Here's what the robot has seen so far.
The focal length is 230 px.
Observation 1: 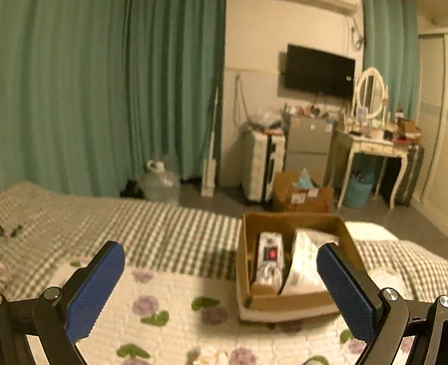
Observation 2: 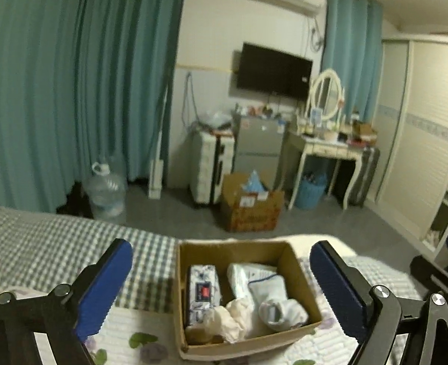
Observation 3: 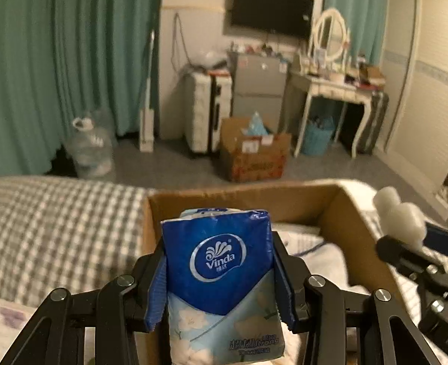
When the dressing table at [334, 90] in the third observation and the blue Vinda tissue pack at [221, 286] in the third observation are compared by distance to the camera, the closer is the blue Vinda tissue pack.
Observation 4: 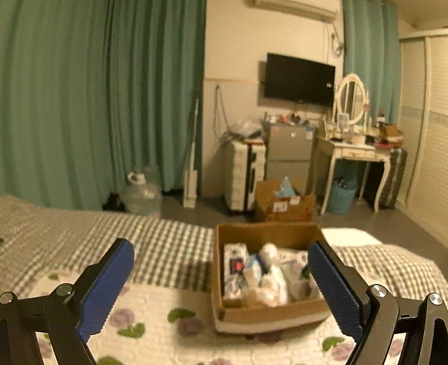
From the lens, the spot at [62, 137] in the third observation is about 1654 mm away.
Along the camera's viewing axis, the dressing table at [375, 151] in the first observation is 1758 mm out.
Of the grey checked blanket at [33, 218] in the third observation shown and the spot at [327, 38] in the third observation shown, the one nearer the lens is the grey checked blanket at [33, 218] in the third observation shown.
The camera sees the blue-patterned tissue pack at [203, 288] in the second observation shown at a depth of 330 mm.
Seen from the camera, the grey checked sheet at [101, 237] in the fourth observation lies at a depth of 505 mm.
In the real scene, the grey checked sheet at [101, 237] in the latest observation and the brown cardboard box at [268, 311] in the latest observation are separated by 427 mm, point to point.
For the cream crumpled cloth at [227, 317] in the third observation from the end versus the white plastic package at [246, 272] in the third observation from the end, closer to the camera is the cream crumpled cloth.
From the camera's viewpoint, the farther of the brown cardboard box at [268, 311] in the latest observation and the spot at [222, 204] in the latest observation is the spot at [222, 204] in the latest observation.
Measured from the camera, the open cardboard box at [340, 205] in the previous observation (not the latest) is 240 mm away.
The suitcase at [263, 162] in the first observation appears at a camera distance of 1826 mm.
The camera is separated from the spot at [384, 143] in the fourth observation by 1890 mm.
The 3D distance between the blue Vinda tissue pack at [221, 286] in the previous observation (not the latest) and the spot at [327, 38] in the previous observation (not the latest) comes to 2319 mm.
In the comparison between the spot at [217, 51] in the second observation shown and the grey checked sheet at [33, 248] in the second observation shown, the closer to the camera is the grey checked sheet at [33, 248] in the second observation shown.
